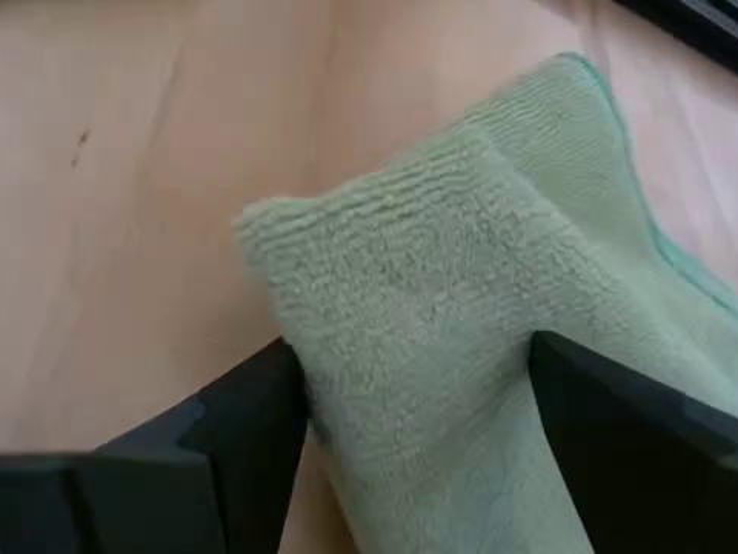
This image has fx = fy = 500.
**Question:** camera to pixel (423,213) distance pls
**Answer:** Maybe 11 cm.

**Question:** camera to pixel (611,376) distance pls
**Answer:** Maybe 8 cm.

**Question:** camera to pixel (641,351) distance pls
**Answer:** Maybe 12 cm.

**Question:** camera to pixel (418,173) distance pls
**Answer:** Maybe 11 cm.

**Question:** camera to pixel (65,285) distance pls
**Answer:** Maybe 11 cm.

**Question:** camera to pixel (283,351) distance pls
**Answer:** Maybe 9 cm.

